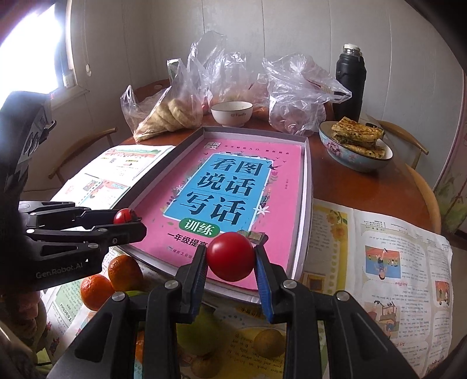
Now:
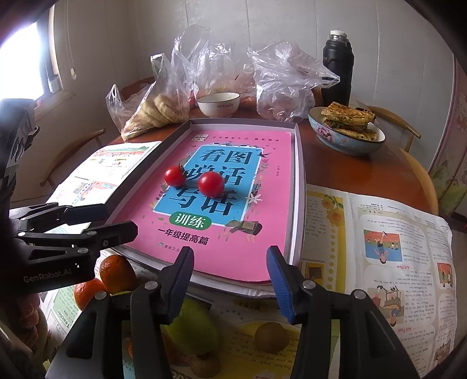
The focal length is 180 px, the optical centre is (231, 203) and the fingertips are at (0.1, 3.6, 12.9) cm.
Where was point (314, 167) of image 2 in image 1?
[321, 182]
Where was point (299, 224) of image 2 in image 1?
[303, 237]
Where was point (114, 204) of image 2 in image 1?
[124, 205]
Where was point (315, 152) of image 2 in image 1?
[324, 167]
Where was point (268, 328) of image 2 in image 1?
[267, 334]
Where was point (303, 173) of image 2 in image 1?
[311, 187]
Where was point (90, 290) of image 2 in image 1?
[98, 287]
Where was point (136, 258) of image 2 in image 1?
[144, 259]
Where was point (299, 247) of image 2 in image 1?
[302, 259]
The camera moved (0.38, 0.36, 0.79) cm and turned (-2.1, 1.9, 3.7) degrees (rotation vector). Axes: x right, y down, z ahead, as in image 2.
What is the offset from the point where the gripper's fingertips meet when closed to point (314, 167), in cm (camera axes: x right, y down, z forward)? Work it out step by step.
In image 1: (321, 182)
Lens distortion: small
With the camera's turn undone = (321, 182) rotated by (2.1, -1.9, -3.7) degrees = (312, 170)
Disparity in y = 170 - 167 = 3 px, too small to triangulate
Depth by eye ≈ 26.5 cm
Right of the camera ≈ 13.4 cm
Down from the camera ≈ -5.9 cm
Offset = (right, down, depth) - fingertips = (13.4, -5.9, 26.5) - (0.1, 3.6, 12.9) = (13.3, -9.5, 13.6) cm
If I closed now, would that point be between the fingertips? no
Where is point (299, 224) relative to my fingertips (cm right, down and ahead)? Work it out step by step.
In image 1: (303, 237)
Lens distortion: small
With the camera's turn undone = (303, 237) rotated by (2.1, -1.9, -3.7) degrees = (298, 225)
Disparity in x = 298 - 299 = -1 px, too small to triangulate
Depth by eye ≈ 15.3 cm
Right of the camera ≈ 6.1 cm
Down from the camera ≈ 1.9 cm
Offset = (right, down, depth) - fingertips = (6.1, 1.9, 15.3) - (0.1, 3.6, 12.9) = (6.0, -1.7, 2.4) cm
If I closed now, would that point be between the fingertips? no
